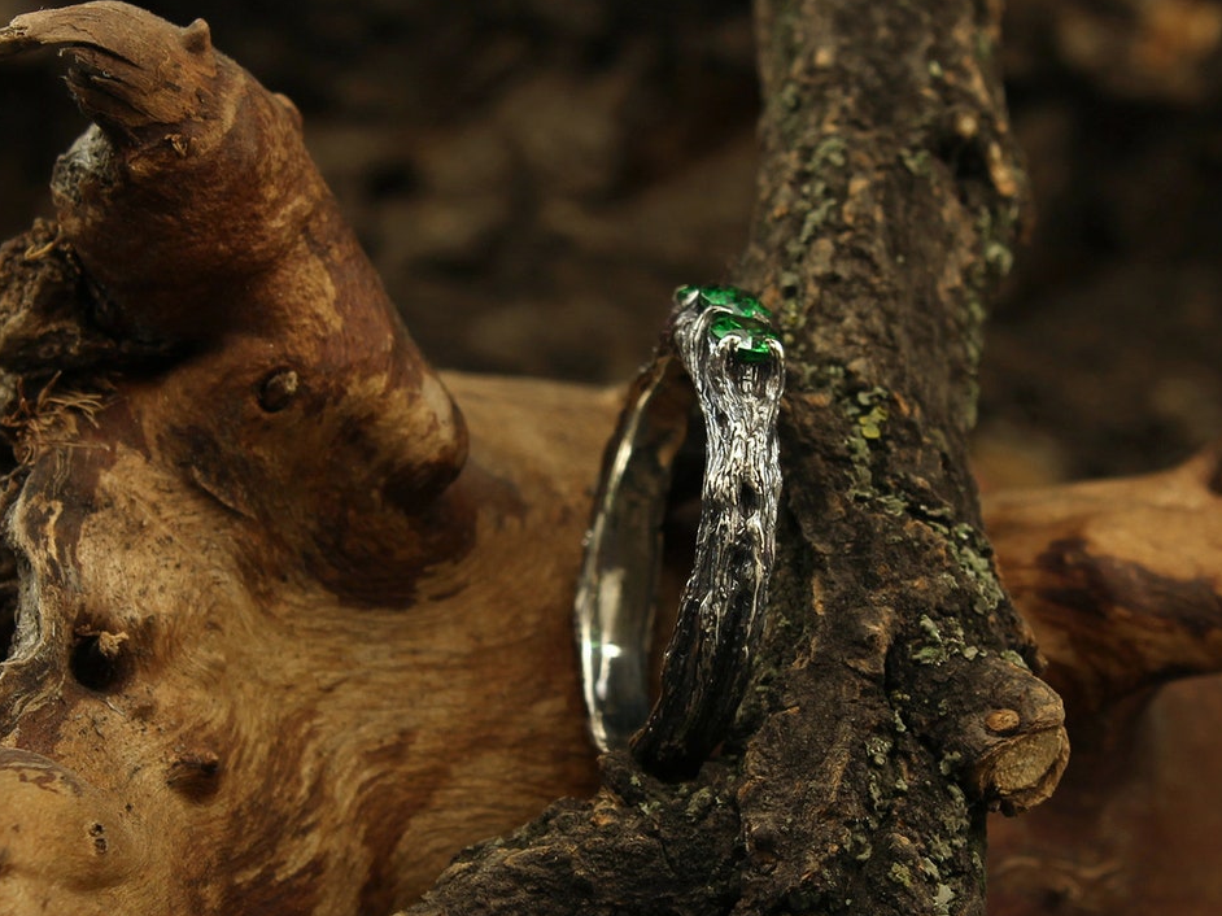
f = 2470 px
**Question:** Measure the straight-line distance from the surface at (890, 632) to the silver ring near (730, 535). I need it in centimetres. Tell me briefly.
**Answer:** Roughly 0.9 centimetres in a straight line.

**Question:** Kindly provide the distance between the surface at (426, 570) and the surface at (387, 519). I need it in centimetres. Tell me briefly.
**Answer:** 0.4 centimetres

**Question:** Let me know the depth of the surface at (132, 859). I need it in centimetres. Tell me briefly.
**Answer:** Estimated at 9.5 centimetres.

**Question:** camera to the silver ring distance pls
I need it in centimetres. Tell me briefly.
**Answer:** 9.8 centimetres.

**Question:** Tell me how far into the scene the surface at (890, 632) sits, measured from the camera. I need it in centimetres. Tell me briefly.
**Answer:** It's roughly 10.2 centimetres from the lens.

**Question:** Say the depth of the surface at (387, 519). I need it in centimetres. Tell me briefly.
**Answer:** It's roughly 10.8 centimetres from the lens.

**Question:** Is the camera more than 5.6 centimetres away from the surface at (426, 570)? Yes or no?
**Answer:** Yes.

